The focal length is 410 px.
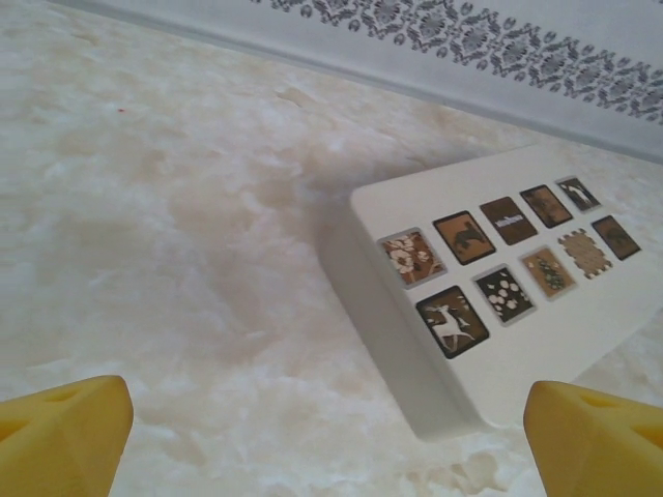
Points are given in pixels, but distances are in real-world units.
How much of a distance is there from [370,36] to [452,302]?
1.253 ft

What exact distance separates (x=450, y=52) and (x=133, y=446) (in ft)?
1.768

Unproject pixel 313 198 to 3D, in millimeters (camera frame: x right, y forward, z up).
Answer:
(-11, 384, 50)

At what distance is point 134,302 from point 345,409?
0.168m

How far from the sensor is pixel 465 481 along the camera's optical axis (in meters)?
0.289

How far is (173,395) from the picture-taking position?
26.4cm

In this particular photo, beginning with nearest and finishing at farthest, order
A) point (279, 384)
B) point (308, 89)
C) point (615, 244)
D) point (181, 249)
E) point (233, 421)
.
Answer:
point (233, 421) < point (279, 384) < point (181, 249) < point (615, 244) < point (308, 89)

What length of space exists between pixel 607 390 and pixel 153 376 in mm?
387

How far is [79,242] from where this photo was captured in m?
0.298

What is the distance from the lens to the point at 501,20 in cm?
48.5

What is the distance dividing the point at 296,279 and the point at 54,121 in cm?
24.8

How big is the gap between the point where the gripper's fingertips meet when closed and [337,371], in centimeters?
21.8

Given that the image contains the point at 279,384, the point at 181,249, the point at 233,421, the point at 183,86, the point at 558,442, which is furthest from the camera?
the point at 183,86

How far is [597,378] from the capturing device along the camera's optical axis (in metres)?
0.372

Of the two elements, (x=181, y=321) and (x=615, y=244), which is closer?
(x=181, y=321)

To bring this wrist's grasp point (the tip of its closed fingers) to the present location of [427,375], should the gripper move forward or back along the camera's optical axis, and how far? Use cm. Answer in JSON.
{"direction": "forward", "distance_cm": 16.3}

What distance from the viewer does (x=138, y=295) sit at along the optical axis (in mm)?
291

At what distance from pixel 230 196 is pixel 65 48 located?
0.229m

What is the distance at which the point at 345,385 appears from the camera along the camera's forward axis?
0.986ft

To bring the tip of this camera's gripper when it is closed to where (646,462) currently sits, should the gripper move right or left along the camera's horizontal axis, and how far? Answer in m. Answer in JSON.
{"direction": "right", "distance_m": 0.048}

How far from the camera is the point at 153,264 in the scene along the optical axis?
306mm

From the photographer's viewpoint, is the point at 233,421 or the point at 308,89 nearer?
the point at 233,421

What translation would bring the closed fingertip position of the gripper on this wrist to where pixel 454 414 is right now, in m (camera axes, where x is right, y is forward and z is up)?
(0.077, 0.151, -0.064)

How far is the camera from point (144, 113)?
14.91 inches

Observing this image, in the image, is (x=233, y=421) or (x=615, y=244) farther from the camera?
(x=615, y=244)

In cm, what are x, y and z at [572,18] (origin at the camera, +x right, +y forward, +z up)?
(29.8, 48.5, 28.2)

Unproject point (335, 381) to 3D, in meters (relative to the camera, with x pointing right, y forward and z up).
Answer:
(0.008, 0.300, -0.095)
